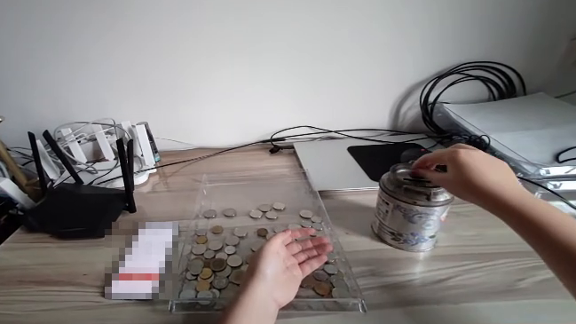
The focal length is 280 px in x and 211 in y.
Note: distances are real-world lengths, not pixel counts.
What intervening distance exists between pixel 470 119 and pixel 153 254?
82.9cm

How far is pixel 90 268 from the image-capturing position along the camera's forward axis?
46.8 centimetres

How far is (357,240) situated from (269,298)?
0.234 metres

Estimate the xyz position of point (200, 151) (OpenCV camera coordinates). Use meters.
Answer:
(-0.278, -0.042, 0.862)

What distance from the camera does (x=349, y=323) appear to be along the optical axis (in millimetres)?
426

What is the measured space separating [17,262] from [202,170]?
0.429 metres

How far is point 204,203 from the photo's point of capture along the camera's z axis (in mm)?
617

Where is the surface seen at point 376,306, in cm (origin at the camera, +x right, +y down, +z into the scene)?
(10.2, 23.5, 44.2)

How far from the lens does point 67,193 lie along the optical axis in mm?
587

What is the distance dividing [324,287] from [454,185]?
0.247 metres

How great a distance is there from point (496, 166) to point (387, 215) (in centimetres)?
17.7

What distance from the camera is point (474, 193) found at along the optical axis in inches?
14.85

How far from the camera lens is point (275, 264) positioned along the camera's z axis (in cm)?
39.9

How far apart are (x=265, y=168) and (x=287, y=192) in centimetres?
12.8

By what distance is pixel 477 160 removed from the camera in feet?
1.274

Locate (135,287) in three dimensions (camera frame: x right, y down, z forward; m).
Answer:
(-0.226, 0.240, 0.428)

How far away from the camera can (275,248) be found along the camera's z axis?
1.338 ft

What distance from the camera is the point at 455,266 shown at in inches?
20.83
